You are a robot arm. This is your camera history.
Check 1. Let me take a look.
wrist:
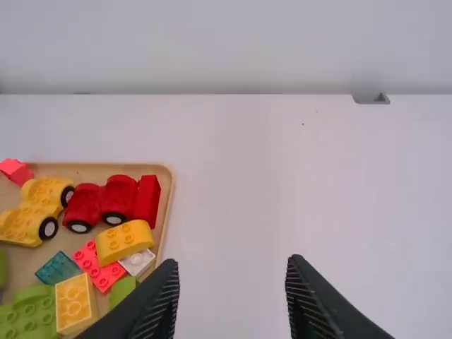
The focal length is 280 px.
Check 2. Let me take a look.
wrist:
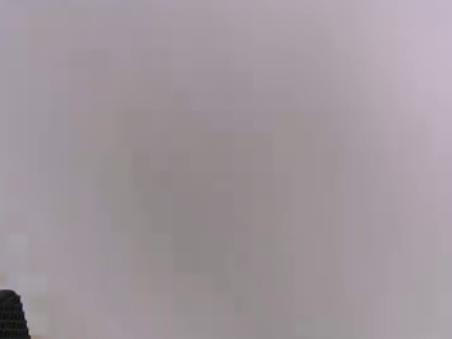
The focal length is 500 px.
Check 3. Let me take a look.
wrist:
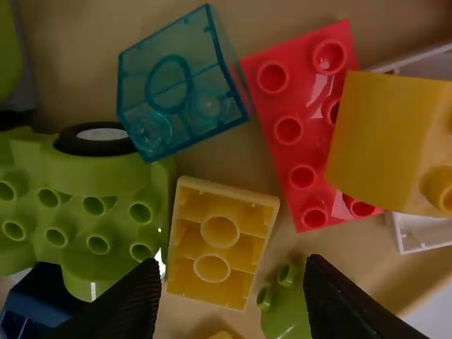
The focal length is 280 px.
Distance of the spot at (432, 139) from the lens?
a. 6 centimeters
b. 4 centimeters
a
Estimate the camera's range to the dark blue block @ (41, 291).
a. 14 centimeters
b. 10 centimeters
b
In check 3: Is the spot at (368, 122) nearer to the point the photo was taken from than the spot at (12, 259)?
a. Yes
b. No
a
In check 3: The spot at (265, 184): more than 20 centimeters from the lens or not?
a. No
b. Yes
a
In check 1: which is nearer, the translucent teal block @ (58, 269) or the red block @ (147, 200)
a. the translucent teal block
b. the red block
a
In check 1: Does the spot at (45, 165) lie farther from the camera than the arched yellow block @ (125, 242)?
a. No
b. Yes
b
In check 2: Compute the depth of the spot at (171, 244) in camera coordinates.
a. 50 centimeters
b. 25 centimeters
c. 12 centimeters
b
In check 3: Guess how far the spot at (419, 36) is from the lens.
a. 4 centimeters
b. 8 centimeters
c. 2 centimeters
b
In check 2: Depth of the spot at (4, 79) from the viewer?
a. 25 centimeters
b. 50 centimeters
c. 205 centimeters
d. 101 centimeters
a
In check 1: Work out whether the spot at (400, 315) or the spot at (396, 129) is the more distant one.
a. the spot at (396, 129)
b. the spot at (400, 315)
a
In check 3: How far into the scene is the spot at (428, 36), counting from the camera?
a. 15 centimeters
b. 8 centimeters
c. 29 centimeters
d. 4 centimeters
b
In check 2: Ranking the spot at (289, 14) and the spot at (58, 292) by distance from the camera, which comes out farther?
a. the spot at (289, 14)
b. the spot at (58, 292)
b
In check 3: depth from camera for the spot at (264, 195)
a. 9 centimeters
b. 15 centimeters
a
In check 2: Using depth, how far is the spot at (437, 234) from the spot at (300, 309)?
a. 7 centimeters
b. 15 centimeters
a
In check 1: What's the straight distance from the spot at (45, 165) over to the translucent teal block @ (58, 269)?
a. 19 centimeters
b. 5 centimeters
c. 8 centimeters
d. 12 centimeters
a
